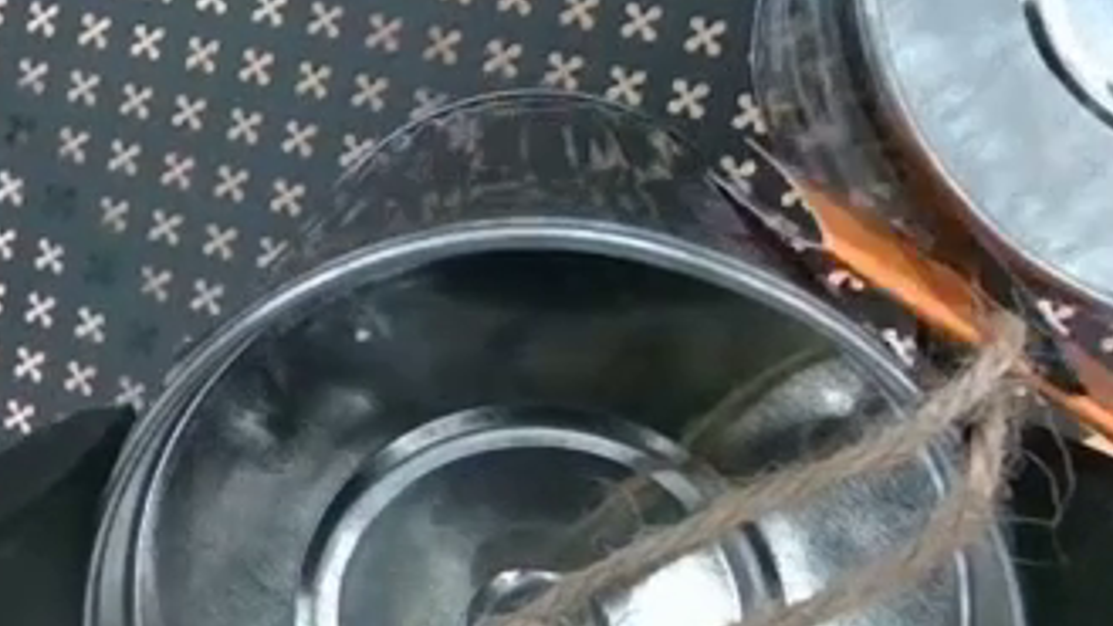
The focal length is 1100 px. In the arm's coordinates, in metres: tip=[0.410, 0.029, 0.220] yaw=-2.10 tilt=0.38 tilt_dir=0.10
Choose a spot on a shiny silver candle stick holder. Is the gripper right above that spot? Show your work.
Shiny silver candle stick holder: pixel (553, 587)
Spot straight below the gripper: (525, 437)
Gap right in the image ≈ 0.006 m
Gap up in the image ≈ -0.005 m
Image right, in the arm's axes = (cos(yaw), sin(yaw)) = (cos(-2.10), sin(-2.10)) = (-0.505, -0.863)
Image up, in the arm's axes = (-sin(yaw), cos(yaw)) = (0.863, -0.505)
Move = gap right · image right + gap up · image up = 0.006 · (-0.505, -0.863) + (-0.005) · (0.863, -0.505) = (-0.007, -0.003) m
New position = tip + move = (0.410, 0.029) + (-0.007, -0.003) = (0.403, 0.026) m
Length of the move = √((-0.007)² + (-0.003)²) = 0.008 m
Lined up (within 0.02 m)? 0.008 < 0.02, so yes
